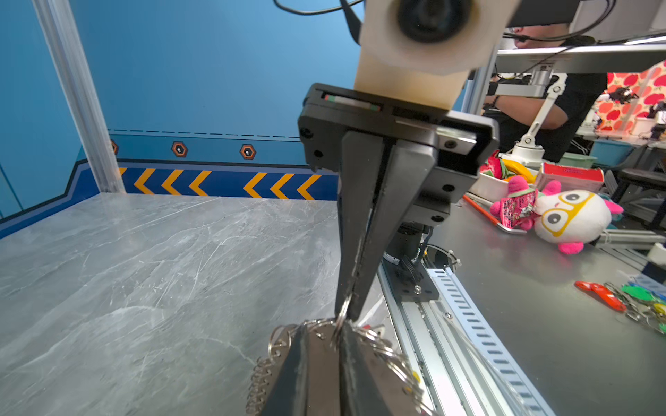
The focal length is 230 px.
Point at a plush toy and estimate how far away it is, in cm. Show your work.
Pixel: (569, 219)
Opposite edges: (553, 242), (589, 191)
Size in pixels = √((589 − 553)² + (242 − 191)²) = 62 px
True size ≈ 12.3 cm
Depth = focal length × true size / size in pixels = 230 × 12.3 / 62 = 45.6 cm
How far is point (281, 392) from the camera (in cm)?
6.2
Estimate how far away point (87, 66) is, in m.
0.590
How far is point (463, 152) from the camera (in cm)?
12.4
